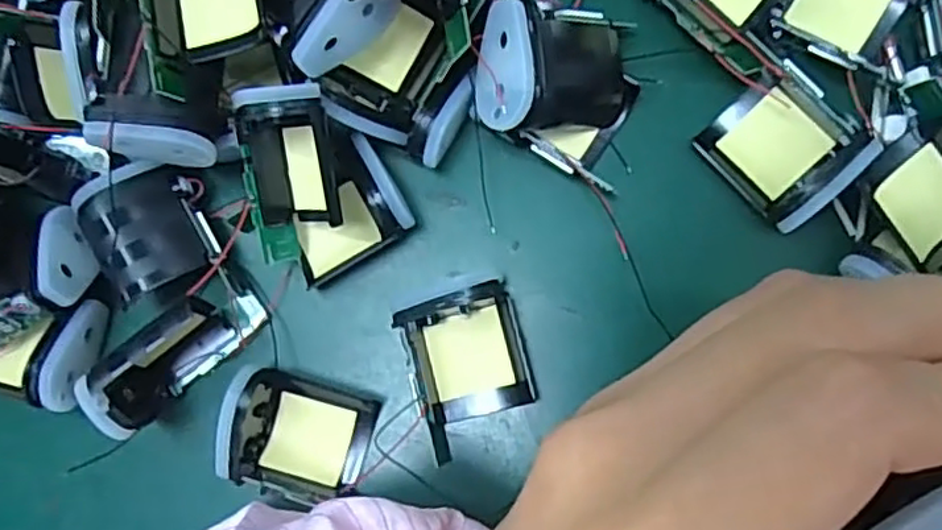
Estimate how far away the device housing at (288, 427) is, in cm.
24.1
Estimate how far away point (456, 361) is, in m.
0.231
